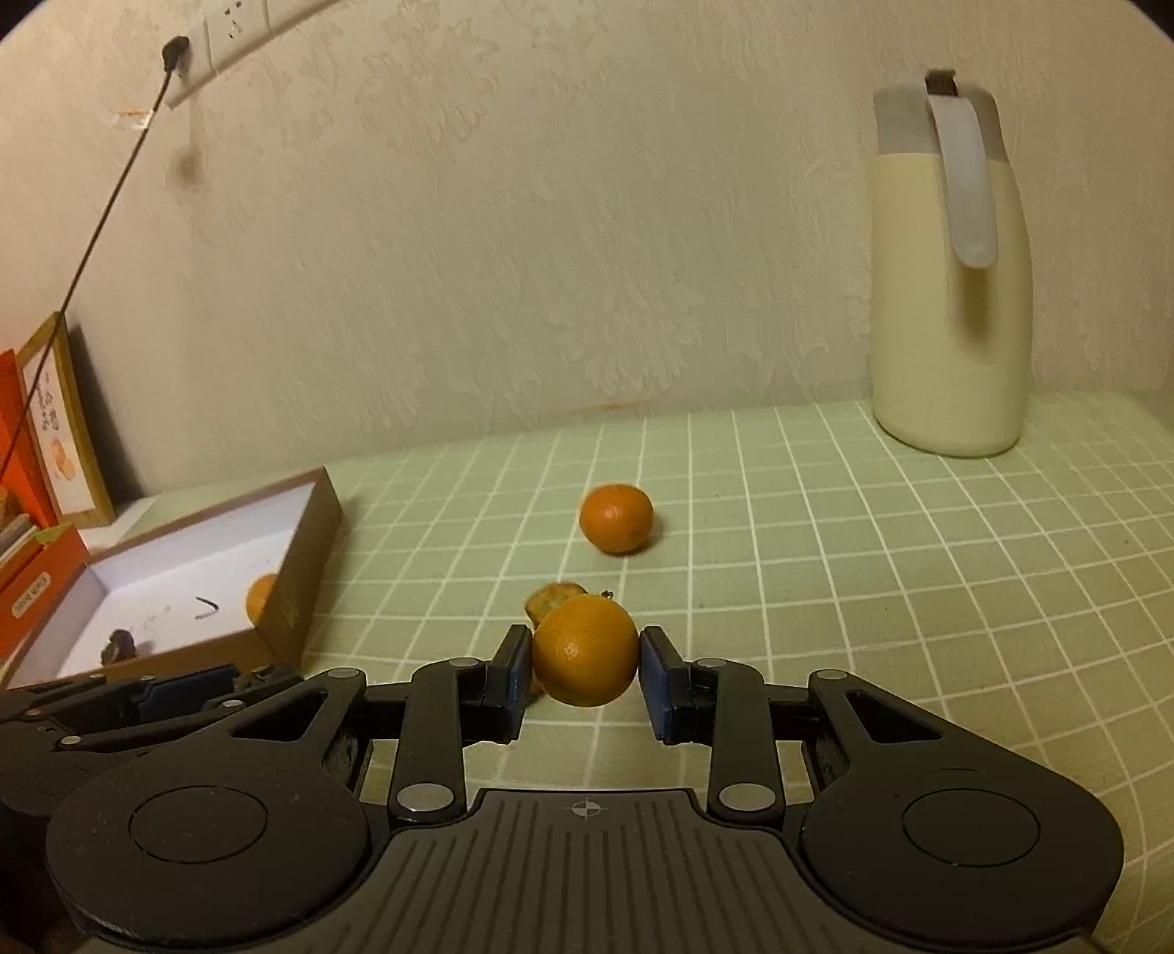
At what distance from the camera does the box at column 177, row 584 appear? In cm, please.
40.0
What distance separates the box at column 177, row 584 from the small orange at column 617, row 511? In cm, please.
41.1
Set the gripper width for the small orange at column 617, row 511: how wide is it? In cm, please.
4.3
